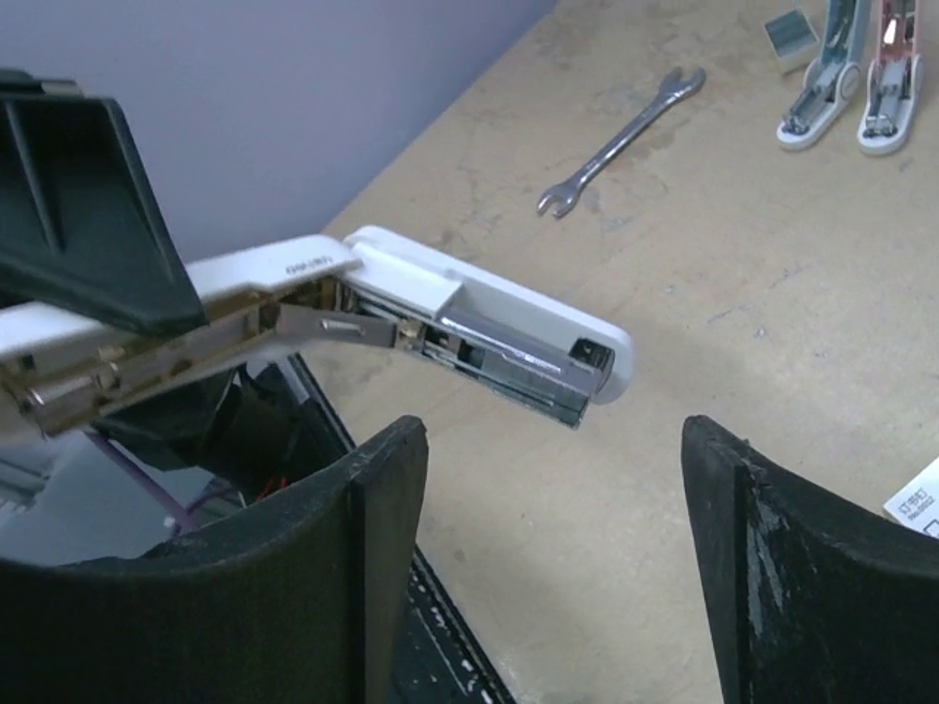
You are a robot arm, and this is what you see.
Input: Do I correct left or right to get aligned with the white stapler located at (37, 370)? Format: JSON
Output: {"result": "left"}
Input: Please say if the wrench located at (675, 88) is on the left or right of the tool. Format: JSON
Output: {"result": "right"}
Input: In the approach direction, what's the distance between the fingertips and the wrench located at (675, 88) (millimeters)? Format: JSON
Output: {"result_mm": 411}
